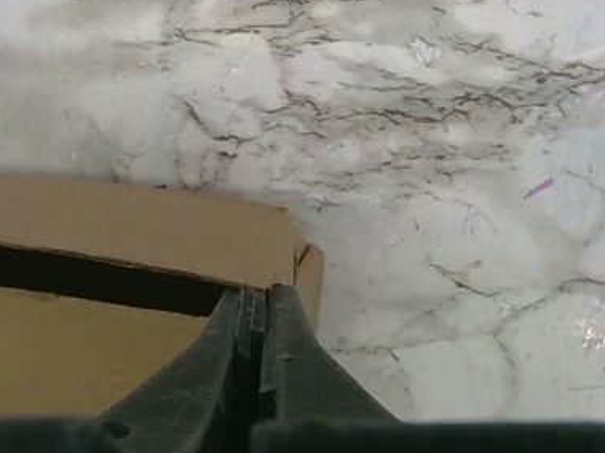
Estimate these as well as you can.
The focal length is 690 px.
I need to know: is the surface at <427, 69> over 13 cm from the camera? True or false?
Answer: true
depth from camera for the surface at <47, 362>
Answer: 19.0 cm
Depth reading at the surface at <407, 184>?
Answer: 26.2 cm
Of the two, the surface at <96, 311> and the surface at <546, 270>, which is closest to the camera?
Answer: the surface at <96, 311>
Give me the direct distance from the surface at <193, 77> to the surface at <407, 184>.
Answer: 9.1 cm
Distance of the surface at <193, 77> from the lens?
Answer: 26.5 cm
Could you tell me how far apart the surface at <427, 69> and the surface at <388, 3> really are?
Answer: 2.8 cm
